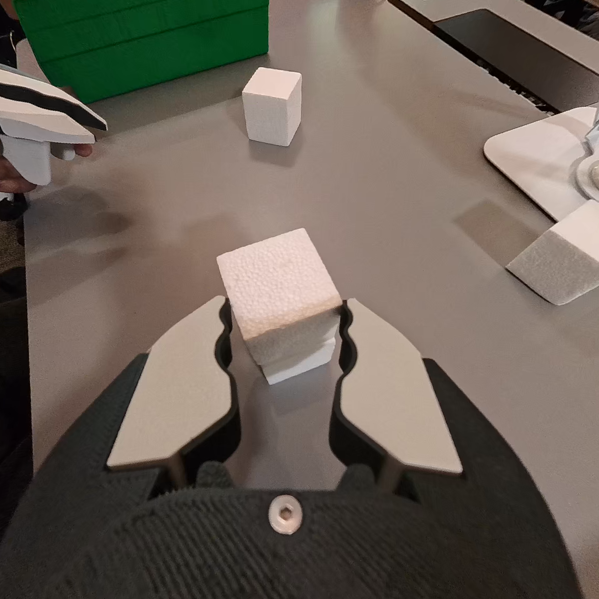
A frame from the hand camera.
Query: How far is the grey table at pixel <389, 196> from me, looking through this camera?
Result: 0.300 meters.
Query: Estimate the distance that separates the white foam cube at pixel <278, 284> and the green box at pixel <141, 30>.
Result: 0.412 meters.
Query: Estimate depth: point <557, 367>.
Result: 0.216 meters.
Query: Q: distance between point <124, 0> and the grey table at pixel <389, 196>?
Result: 0.355 meters.
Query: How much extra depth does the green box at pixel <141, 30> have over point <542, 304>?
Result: 0.105 meters.
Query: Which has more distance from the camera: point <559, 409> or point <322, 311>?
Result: Point <559, 409>.
